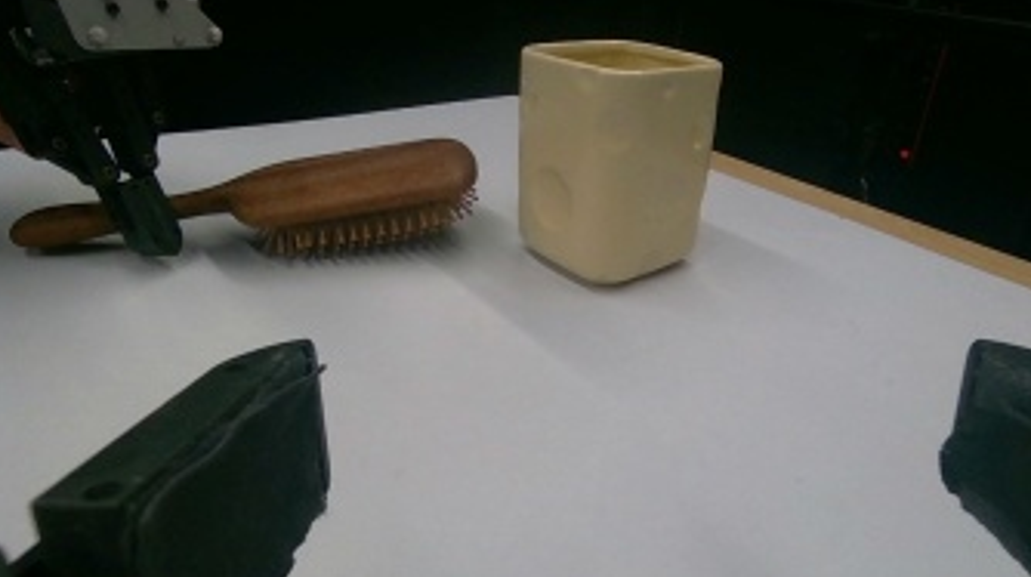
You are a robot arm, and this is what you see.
the cup width (real): 10 cm
dist the cup at pixel x=618, y=161 to the brush at pixel x=344, y=183: 15 cm
depth of the brush: 35 cm
the cup camera depth: 31 cm
